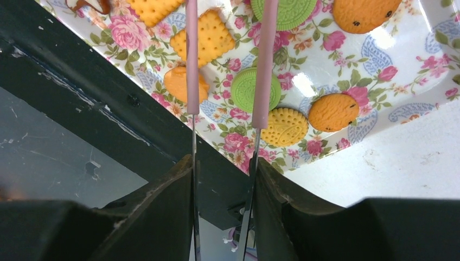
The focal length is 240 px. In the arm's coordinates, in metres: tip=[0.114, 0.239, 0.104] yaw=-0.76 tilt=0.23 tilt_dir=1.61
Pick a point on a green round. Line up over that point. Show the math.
Green round: pixel (243, 84)
Going straight down, the gripper lands at: (239, 92)
Error right in the picture ≈ 0.004 m
Error up in the picture ≈ 0.008 m
Picture right, in the arm's axes = (cos(yaw), sin(yaw)) = (cos(-0.76), sin(-0.76)) = (0.725, -0.689)
Picture up, in the arm's axes = (-sin(yaw), cos(yaw)) = (0.689, 0.725)
Move = error right × picture right + error up × picture up = 0.004 × (0.725, -0.689) + 0.008 × (0.689, 0.725) = (0.008, 0.003) m
Goal = tip + move = (0.114, 0.239) + (0.008, 0.003) = (0.122, 0.242) m
Length of the move = √(0.008² + 0.003²) = 0.009 m
Lined up before the move (within 0.02 m)? 0.009 < 0.02, so yes
